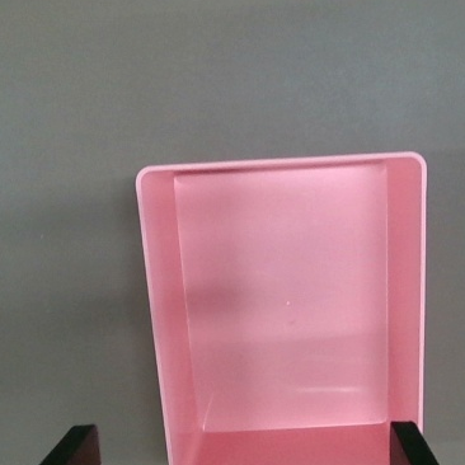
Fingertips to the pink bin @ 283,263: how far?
about 36 cm
